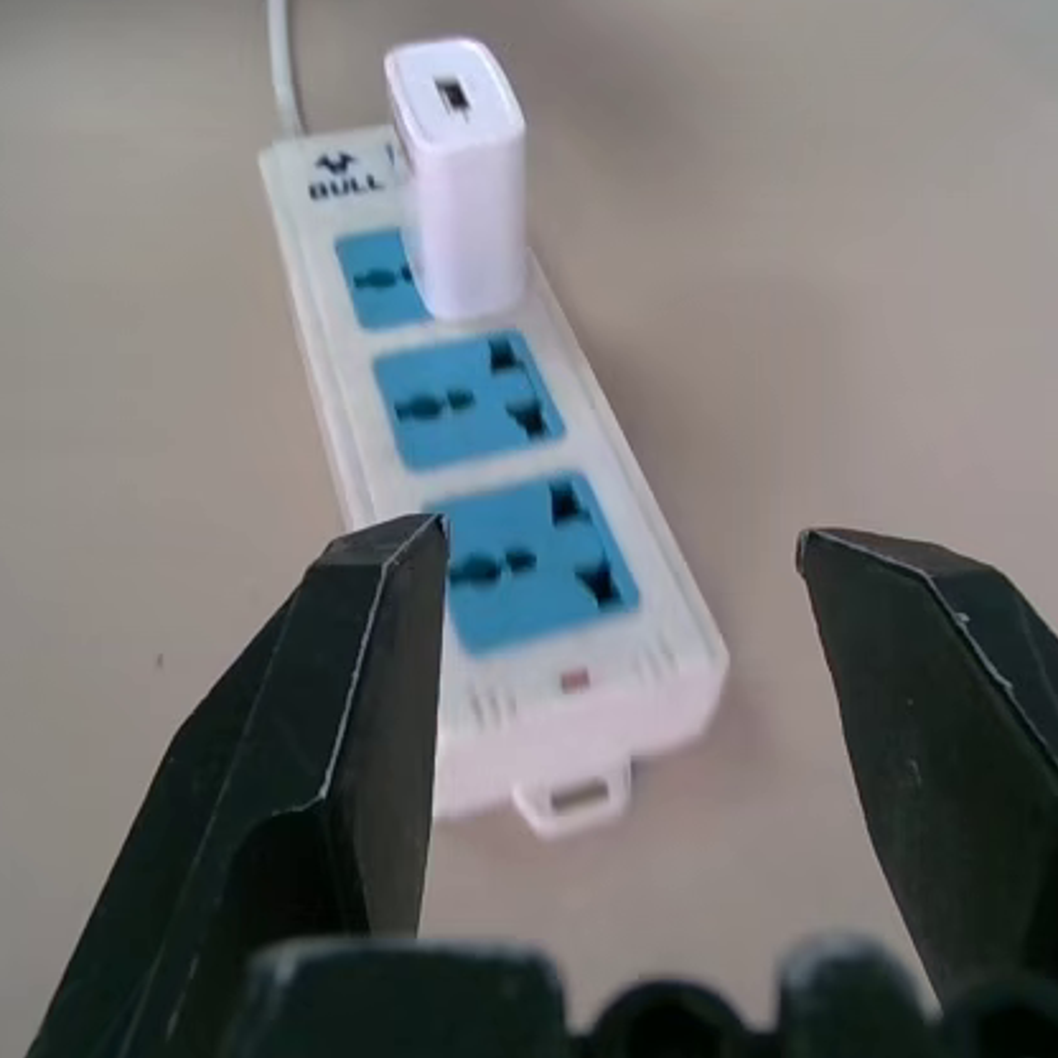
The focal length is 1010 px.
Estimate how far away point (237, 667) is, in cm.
6.9
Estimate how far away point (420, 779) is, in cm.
7.9
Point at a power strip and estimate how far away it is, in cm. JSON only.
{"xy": [583, 642], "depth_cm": 17.0}
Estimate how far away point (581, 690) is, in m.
0.16
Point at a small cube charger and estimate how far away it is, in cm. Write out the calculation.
Pixel: (459, 118)
Edge pixels: (448, 38), (480, 316)
Size in the image = √((480 - 448)² + (316 - 38)²) = 280 px
Actual size ≈ 5.8 cm
Distance from the camera = focal length × actual size / size in the image = 1010 × 5.8 / 280 = 20.9 cm
